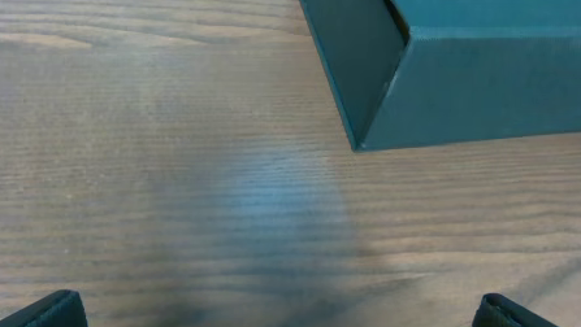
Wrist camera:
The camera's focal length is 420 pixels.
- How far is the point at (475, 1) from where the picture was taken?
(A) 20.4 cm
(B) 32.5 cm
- A
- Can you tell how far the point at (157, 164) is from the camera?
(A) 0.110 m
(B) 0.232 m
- B
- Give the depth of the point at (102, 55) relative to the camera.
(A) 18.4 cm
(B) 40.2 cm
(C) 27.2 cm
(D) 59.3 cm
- C
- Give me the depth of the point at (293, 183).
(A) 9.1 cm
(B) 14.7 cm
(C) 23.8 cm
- C
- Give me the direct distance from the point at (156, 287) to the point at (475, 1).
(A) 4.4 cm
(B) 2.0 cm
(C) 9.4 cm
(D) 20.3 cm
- D
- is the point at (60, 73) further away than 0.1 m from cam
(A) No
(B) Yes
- B
